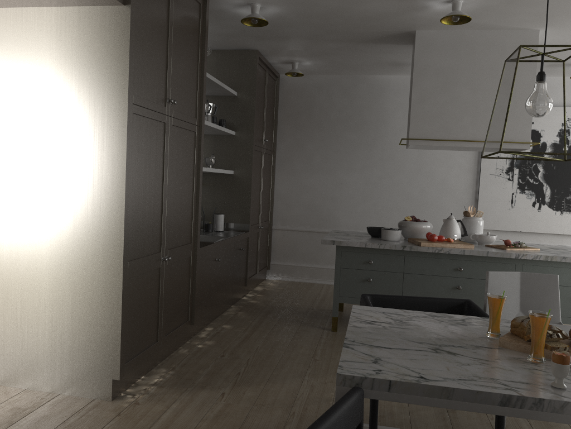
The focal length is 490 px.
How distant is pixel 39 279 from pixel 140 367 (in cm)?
73

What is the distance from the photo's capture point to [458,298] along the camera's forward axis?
3655 millimetres

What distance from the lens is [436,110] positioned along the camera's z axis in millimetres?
3876

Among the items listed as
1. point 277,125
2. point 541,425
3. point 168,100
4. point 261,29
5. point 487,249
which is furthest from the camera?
point 277,125

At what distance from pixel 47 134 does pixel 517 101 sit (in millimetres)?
3256

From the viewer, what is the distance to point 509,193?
5.26 metres

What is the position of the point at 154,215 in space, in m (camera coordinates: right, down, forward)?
(-0.74, 0.01, 2.80)

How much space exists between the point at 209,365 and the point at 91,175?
1349 mm

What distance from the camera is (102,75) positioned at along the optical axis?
2.39m

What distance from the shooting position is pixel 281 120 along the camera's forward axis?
5.72 metres

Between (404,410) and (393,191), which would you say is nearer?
(404,410)

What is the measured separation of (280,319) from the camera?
4124mm

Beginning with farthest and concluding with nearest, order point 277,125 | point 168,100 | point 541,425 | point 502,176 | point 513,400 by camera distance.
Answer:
point 277,125, point 502,176, point 168,100, point 541,425, point 513,400

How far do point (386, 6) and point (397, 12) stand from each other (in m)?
0.14

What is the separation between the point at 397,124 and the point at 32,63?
12.9 feet

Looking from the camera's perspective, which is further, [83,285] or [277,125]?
[277,125]

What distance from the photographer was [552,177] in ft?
17.0

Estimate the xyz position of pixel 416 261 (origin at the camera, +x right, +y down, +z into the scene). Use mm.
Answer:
(982, 348, 3698)

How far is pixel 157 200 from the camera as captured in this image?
2.82 m

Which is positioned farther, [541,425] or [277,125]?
[277,125]

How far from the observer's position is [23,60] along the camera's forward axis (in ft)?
8.10

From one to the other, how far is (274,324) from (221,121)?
1.92 meters

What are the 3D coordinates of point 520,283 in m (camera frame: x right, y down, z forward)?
(1.20, 0.35, 2.53)
